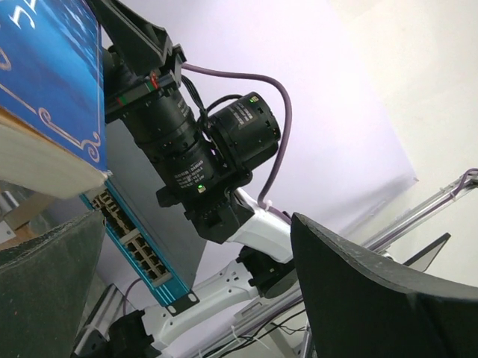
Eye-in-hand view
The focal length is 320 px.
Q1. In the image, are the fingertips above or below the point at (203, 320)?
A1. Above.

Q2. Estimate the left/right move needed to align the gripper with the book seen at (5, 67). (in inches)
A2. Left 2.5 inches.

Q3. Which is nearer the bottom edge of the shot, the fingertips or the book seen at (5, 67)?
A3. The fingertips.

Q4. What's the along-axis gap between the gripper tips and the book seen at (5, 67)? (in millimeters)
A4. 17 millimeters.

